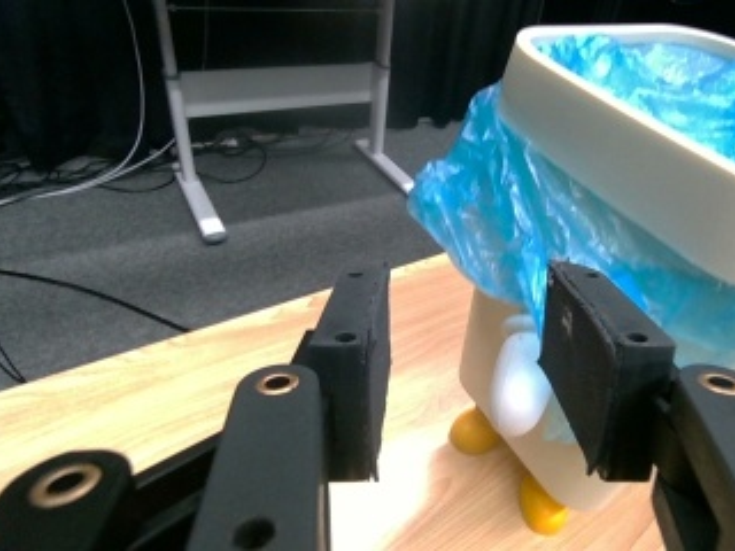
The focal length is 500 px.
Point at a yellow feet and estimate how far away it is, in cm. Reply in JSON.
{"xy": [474, 437], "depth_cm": 40.1}
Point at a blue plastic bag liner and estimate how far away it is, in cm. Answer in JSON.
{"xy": [508, 212], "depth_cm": 21.1}
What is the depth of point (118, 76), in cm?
163.1
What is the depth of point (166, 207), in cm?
162.9
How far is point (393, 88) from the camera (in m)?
2.212
